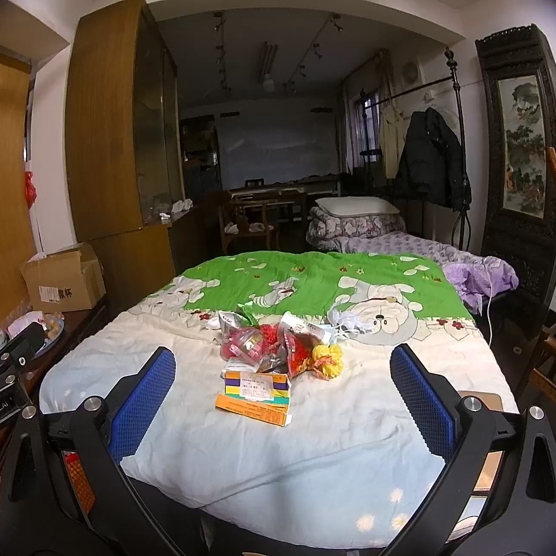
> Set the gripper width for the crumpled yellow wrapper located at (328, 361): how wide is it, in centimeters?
About 4.7 cm, judging by the image.
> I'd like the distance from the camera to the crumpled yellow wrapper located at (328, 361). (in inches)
15.3 in.
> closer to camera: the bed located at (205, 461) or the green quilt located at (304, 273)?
The bed is nearer the lens.
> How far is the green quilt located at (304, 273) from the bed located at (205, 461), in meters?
Looks like 0.620 m.
